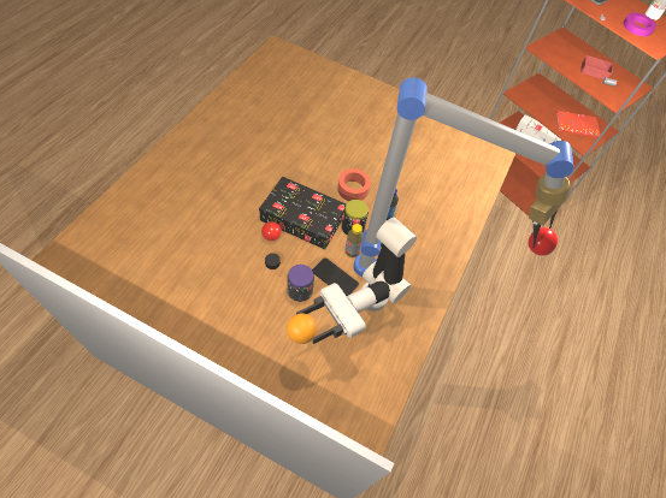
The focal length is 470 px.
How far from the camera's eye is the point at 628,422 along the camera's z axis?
80.49 inches

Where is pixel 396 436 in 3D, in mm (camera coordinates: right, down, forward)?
(264, 774, 1940)

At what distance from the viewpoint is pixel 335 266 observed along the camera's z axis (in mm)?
1520

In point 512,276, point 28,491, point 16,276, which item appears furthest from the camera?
point 512,276

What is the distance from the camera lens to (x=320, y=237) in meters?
1.513

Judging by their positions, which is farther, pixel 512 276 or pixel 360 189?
pixel 512 276

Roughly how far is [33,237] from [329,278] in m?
1.629

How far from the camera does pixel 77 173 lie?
99.35 inches

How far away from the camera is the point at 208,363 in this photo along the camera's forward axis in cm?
112.5

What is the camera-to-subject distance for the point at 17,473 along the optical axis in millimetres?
1769

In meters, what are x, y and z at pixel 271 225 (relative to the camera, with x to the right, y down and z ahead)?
(-0.195, -0.075, 1.523)

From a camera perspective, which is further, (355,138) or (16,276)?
(355,138)

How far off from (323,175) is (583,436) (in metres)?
1.574

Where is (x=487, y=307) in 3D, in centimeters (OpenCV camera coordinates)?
(75.6, 28.6, 229.7)

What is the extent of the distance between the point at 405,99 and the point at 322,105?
1057 mm

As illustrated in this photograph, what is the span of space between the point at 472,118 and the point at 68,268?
4.021ft

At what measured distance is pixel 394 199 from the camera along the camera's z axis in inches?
61.29

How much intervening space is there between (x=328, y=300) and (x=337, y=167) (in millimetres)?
679

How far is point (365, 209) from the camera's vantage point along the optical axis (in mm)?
1522

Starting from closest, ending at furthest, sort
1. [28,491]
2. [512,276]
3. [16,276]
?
[16,276]
[28,491]
[512,276]

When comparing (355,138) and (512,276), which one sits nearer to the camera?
(355,138)

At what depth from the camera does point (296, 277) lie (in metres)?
1.381

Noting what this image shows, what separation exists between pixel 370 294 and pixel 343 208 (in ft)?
1.371
